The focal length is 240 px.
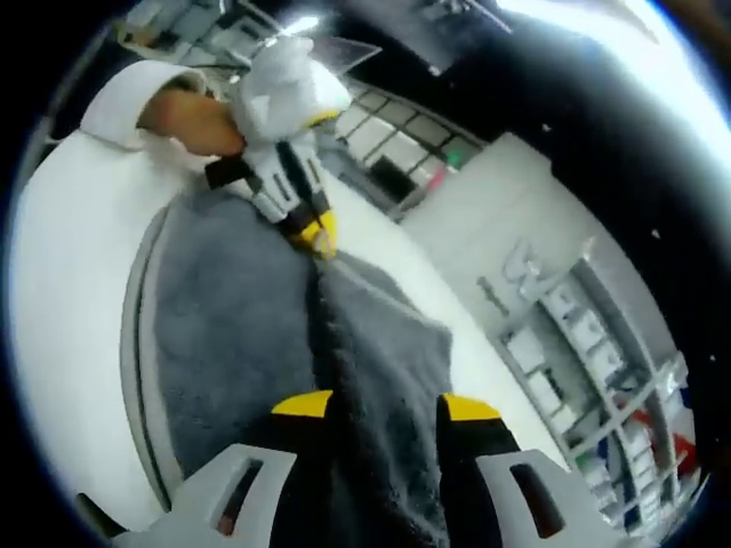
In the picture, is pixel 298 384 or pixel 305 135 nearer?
pixel 298 384

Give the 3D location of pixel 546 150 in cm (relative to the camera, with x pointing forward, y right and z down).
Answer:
(213.3, 202.8, -164.8)

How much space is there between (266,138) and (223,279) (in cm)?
9.2

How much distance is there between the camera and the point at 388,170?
11.919 ft

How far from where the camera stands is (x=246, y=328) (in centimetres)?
11.0

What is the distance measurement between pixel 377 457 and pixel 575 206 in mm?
3269

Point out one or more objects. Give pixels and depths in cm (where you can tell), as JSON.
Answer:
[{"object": "towel", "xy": [230, 331], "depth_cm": 10.1}, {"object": "desk", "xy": [70, 320]}]

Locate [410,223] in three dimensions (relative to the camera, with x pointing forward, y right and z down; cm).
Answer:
(296.7, 36.2, -76.0)

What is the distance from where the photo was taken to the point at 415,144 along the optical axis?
12.450 ft

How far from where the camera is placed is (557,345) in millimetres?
2070

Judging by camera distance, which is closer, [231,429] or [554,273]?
[231,429]

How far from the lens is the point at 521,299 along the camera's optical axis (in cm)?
237.0

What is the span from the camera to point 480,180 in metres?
2.619

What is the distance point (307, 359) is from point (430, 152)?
14.055 feet

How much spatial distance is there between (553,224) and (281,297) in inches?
120.02

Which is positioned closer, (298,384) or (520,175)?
(298,384)

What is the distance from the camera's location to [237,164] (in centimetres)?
14.1

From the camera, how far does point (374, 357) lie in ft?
0.455
